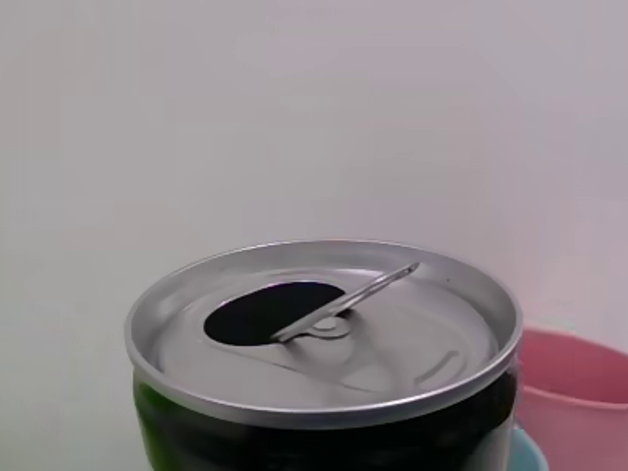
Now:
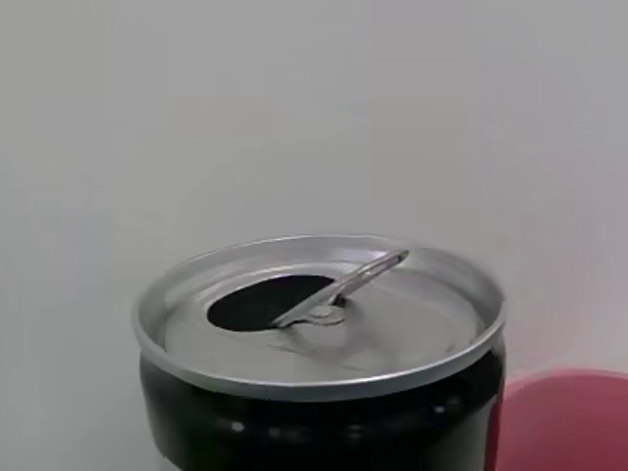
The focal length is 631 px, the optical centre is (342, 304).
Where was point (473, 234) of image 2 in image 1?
[448, 215]
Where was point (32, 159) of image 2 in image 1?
[243, 133]
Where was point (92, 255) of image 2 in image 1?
[260, 184]
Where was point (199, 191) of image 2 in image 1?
[312, 161]
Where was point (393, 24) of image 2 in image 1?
[409, 93]
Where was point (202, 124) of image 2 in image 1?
[317, 128]
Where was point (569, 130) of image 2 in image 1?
[503, 164]
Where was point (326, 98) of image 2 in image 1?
[375, 125]
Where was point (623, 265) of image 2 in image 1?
[543, 259]
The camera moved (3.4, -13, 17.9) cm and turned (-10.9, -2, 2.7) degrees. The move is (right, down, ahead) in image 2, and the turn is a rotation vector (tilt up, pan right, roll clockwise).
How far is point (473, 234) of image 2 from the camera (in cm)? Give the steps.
Same point in image 1: (448, 215)
Lens distortion: small
Without the rotation = (448, 215) rotated by (10.9, 2, -2.7) degrees = (469, 81)
Shift in y = 81 - 234 = -153 px
Pixels from centre = 81 - 304 = -223 px
Depth = (focal length × move down - pixels from centre × move ahead) / shift = (631 × (-13) - (-223) × 17.9) / (-153) = (-8203 - (-3991.7)) / (-153) = -4211.3 / (-153) = 27.5 cm
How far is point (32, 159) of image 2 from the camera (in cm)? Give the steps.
Same point in image 1: (243, 133)
Lens distortion: small
Without the rotation = (243, 133) rotated by (10.9, 2, -2.7) degrees = (248, 2)
Shift in x = 248 - 32 = 216 px
Pixels from centre = 248 - 342 = -94 px
Depth = (focal length × move right - pixels from centre × move ahead) / shift = (631 × 3.4 - (-94) × 17.9) / 216 = (2145.4 - (-1682.6)) / 216 = 3828 / 216 = 17.7 cm
